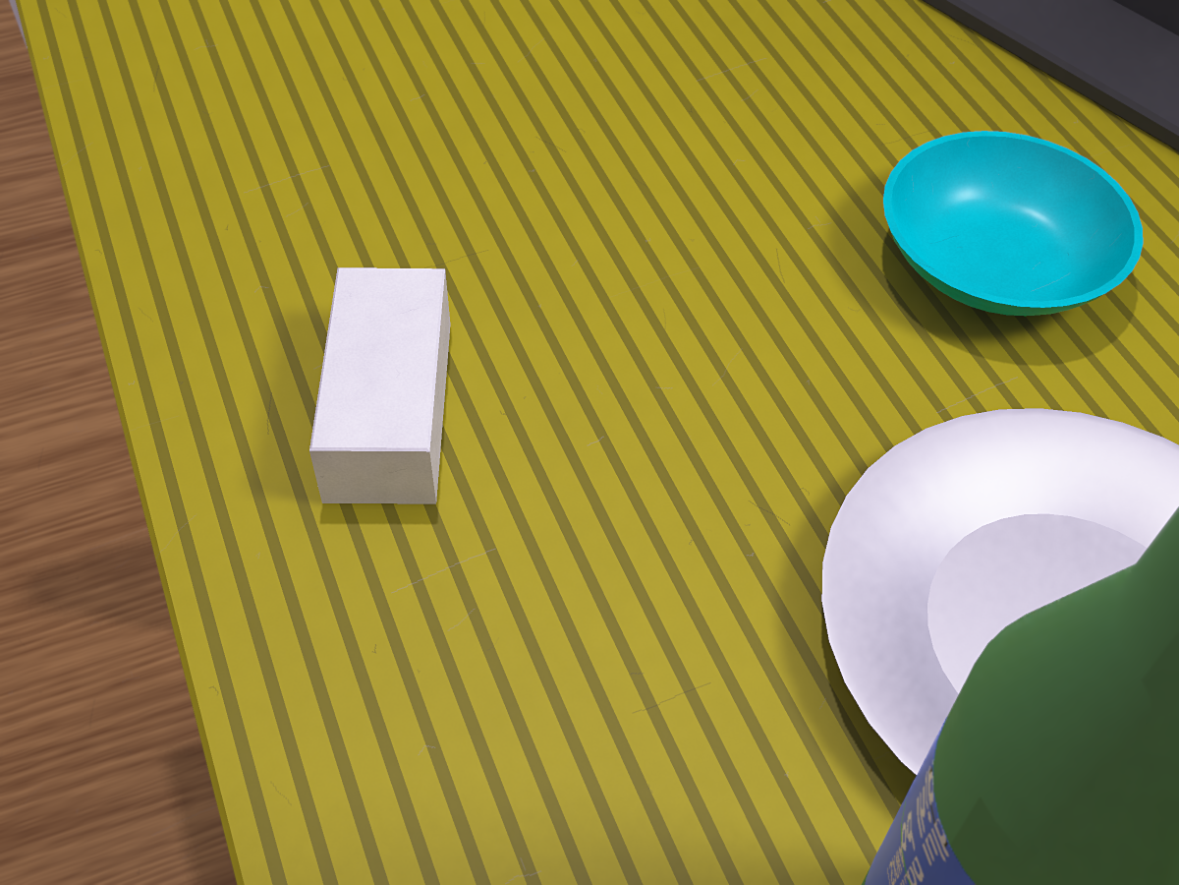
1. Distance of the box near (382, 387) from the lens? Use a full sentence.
From the look of it, the box near (382, 387) is 42.2 centimetres from the camera.
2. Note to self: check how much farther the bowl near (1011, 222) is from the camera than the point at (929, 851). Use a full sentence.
Compared with the point at (929, 851), the bowl near (1011, 222) is farther from the lens by 25.4 centimetres.
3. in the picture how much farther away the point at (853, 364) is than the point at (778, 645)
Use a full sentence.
The extra depth of the point at (853, 364) over the point at (778, 645) is 6.9 centimetres.
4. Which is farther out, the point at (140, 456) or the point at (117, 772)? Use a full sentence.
In this photo, of the point at (140, 456) and the point at (117, 772), the more distant one is the point at (117, 772).
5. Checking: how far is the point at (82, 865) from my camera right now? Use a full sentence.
From the look of it, the point at (82, 865) is 114.4 centimetres from the camera.
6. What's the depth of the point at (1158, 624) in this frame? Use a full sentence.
The image puts the point at (1158, 624) at a depth of 19.1 centimetres.
